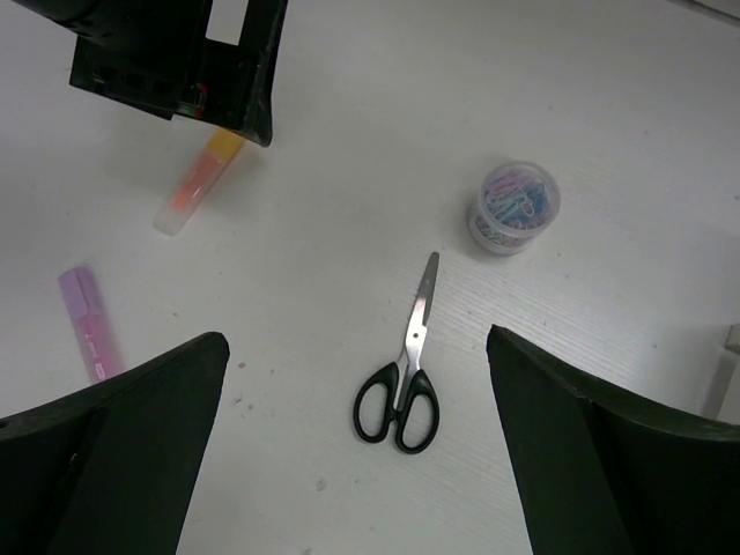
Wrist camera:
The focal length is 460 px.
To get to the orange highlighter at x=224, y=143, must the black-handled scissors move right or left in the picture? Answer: left
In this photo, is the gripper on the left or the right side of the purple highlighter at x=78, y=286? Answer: right
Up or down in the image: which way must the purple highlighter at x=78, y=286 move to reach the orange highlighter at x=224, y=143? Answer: up
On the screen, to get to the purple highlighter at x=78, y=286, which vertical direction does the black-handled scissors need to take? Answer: up
